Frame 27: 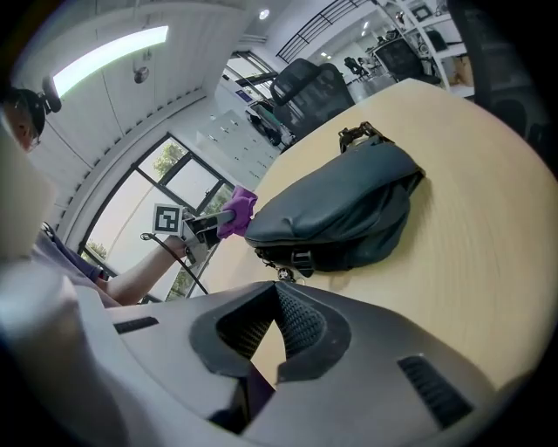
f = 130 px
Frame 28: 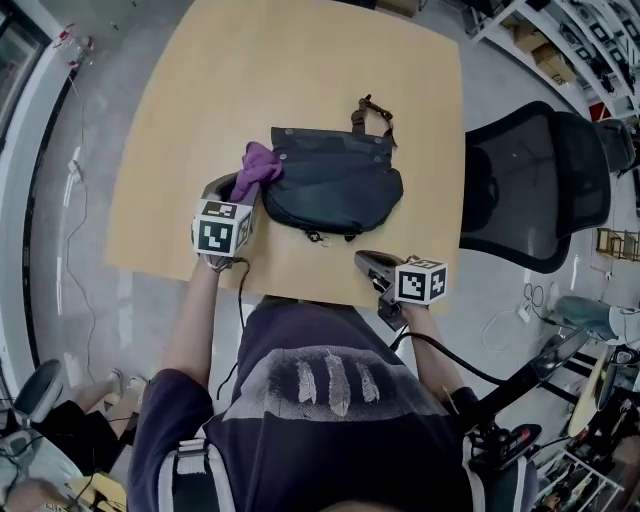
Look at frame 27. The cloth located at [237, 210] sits 33 centimeters from the camera.
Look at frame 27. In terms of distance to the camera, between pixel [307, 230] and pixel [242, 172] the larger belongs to pixel [242, 172].
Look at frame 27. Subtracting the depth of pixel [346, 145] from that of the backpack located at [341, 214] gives -19 centimeters.
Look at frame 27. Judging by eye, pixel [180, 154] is 209 centimeters from the camera.
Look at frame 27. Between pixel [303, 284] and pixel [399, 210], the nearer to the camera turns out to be pixel [399, 210].
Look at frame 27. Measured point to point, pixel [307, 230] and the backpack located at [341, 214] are 3 centimeters apart.
